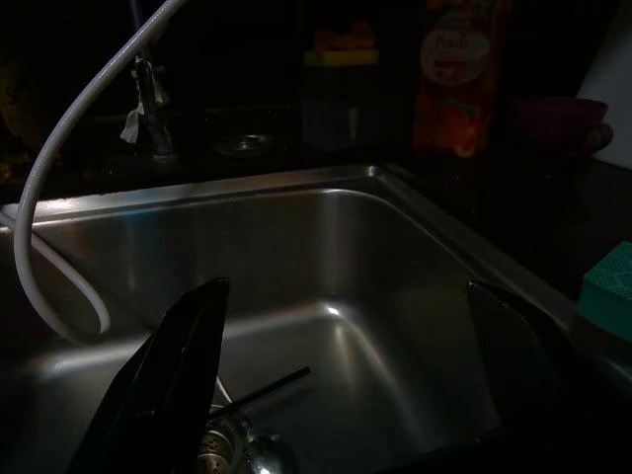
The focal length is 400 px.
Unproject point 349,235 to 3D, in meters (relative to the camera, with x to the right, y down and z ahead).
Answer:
(0.046, 0.007, 0.499)

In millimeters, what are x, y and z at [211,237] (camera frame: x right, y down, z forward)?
(-116, 9, 473)

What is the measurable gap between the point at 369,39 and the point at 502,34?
144 millimetres

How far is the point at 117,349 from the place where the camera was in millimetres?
485

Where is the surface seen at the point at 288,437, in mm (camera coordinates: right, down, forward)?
(-22, 211, 408)

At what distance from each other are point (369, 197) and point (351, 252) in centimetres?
7.6

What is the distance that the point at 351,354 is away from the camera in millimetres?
480

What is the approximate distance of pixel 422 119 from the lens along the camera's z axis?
0.480 m

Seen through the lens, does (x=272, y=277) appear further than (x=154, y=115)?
Yes

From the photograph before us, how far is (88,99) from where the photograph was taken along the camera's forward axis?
0.336 m

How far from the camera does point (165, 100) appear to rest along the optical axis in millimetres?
437

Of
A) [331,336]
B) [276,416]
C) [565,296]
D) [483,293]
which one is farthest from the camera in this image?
[331,336]

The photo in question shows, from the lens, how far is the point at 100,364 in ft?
1.559

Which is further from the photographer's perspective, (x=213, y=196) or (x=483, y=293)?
(x=213, y=196)

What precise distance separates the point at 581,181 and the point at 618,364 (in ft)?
0.841

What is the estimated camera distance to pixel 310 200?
0.485 metres

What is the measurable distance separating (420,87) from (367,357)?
322 millimetres

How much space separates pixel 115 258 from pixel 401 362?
0.338 metres

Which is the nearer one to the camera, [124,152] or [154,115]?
[154,115]

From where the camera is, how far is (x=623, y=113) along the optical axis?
0.437m

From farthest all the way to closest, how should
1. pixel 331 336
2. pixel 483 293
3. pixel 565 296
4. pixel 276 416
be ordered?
1. pixel 331 336
2. pixel 276 416
3. pixel 565 296
4. pixel 483 293

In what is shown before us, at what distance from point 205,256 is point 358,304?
7.91 inches

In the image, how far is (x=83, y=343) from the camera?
13.70 inches
